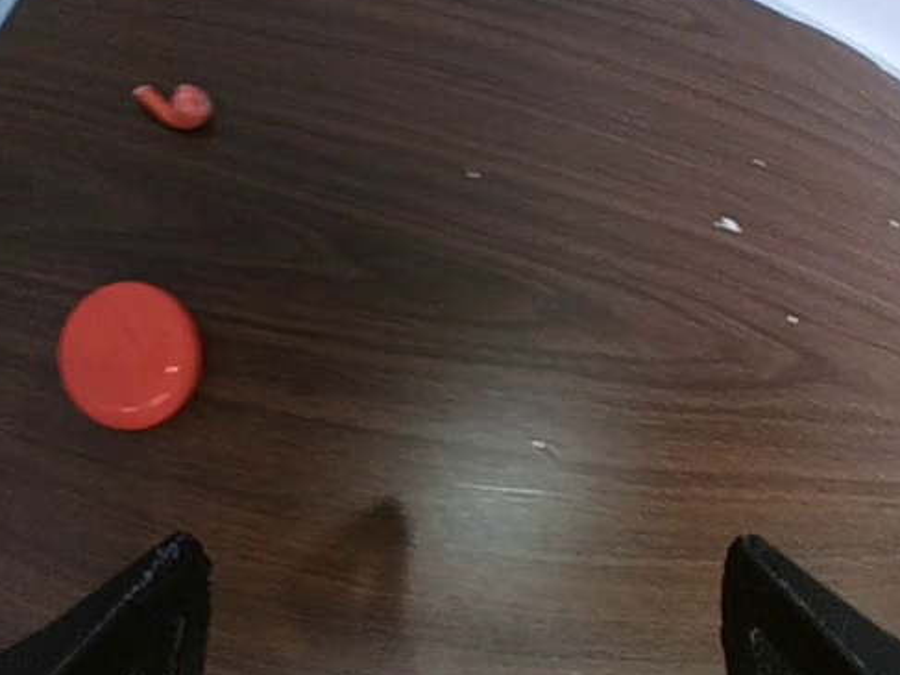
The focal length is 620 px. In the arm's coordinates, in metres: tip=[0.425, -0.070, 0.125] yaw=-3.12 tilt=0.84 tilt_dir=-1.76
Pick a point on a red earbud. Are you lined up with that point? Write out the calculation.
Red earbud: pixel (191, 108)
Going straight down, the gripper lands at: (387, 537)
Error right in the picture ≈ -0.086 m
Error up in the picture ≈ 0.152 m
Picture right, in the arm's axes = (cos(yaw), sin(yaw)) = (cos(-3.12), sin(-3.12)) = (-1.000, -0.022)
Picture up, in the arm's axes = (-sin(yaw), cos(yaw)) = (0.022, -1.000)
Move = error right × picture right + error up × picture up = -0.086 × (-1.000, -0.022) + 0.152 × (0.022, -1.000) = (0.089, -0.150) m
New position = tip + move = (0.425, -0.070) + (0.089, -0.150) = (0.514, -0.220) m
Length of the move = √(0.089² + (-0.150)²) = 0.174 m
Lined up (within 0.02 m)? 0.174 ≥ 0.02, so no
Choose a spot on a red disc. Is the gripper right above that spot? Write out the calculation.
Red disc: pixel (130, 348)
Going straight down, the gripper lands at: (387, 537)
Error right in the picture ≈ -0.089 m
Error up in the picture ≈ 0.055 m
Picture right, in the arm's axes = (cos(yaw), sin(yaw)) = (cos(-3.12), sin(-3.12)) = (-1.000, -0.022)
Picture up, in the arm's axes = (-sin(yaw), cos(yaw)) = (0.022, -1.000)
Move = error right × picture right + error up × picture up = -0.089 × (-1.000, -0.022) + 0.055 × (0.022, -1.000) = (0.090, -0.053) m
New position = tip + move = (0.425, -0.070) + (0.090, -0.053) = (0.515, -0.123) m
Length of the move = √(0.090² + (-0.053)²) = 0.104 m
Lined up (within 0.02 m)? 0.104 ≥ 0.02, so no
